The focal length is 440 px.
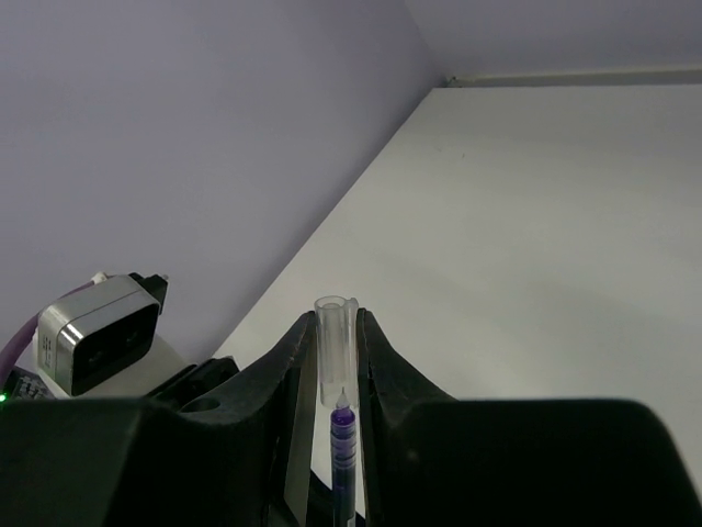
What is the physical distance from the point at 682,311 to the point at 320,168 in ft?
1.732

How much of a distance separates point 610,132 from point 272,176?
456mm

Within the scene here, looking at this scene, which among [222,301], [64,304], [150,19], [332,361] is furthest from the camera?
[222,301]

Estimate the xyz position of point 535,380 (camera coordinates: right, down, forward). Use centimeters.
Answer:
(15.6, 9.7, 36.9)

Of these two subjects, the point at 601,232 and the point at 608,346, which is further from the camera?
the point at 601,232

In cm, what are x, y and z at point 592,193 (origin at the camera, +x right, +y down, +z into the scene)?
(24.7, -7.5, 44.3)

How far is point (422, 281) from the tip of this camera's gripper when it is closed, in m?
0.375

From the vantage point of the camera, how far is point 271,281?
2.408 feet

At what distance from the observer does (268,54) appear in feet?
2.009

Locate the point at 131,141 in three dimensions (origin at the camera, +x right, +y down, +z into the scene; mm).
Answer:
(-289, -163, 559)

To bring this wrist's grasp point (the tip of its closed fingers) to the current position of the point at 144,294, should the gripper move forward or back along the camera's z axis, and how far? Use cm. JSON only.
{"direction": "forward", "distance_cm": 4.8}

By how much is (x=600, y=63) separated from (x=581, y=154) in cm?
16.0

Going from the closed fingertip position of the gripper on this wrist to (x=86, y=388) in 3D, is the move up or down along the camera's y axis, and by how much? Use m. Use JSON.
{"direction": "down", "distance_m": 0.036}

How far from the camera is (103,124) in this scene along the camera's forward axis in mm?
538

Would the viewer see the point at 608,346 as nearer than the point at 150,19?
Yes

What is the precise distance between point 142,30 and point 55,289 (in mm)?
350

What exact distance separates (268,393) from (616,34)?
61.1 centimetres

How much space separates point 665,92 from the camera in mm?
463

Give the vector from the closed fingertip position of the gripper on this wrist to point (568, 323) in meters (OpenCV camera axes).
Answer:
(0.196, 0.031, 0.232)

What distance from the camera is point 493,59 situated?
0.670 m

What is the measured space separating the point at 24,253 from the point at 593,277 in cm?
64.9

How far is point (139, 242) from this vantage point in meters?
0.603

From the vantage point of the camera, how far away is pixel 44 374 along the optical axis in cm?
19.8

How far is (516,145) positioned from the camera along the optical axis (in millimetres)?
555

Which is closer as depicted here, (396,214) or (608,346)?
(608,346)

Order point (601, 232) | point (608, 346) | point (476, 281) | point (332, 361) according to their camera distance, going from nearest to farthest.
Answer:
point (332, 361) → point (608, 346) → point (601, 232) → point (476, 281)

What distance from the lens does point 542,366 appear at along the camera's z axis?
1.223ft
